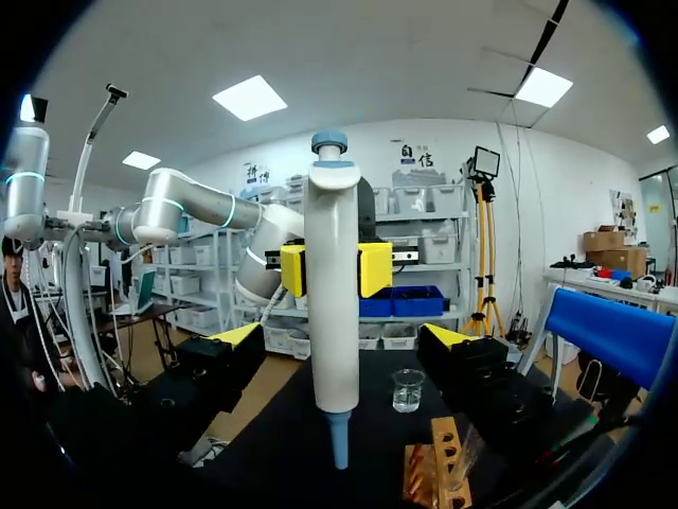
### Pixel <463, 225> is how far from the camera?
1.95 metres

### 4 metres: is pixel <486, 129> farther than that from the camera?
no

### State how much farther from the camera pixel <398, 113> is than pixel <430, 316>.
0.54 metres

### Depth reading at pixel <461, 205>?
1.67 metres

### the depth at pixel <206, 252>?
2.26 metres

### Depth to pixel <289, 107>, please.
2.03 metres

